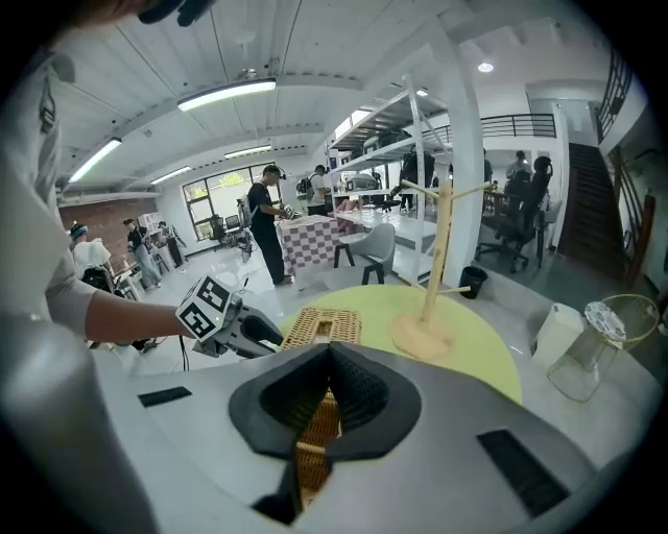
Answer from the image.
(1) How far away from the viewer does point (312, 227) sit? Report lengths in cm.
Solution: Approximately 164 cm.
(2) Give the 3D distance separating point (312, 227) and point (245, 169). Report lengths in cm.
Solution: They're about 440 cm apart.
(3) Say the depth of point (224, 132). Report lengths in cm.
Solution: Roughly 234 cm.
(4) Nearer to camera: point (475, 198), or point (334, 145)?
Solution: Point (475, 198) is in front.
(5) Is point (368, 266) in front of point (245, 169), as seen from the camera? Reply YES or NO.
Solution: YES.
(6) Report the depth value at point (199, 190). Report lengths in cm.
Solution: Close to 388 cm.
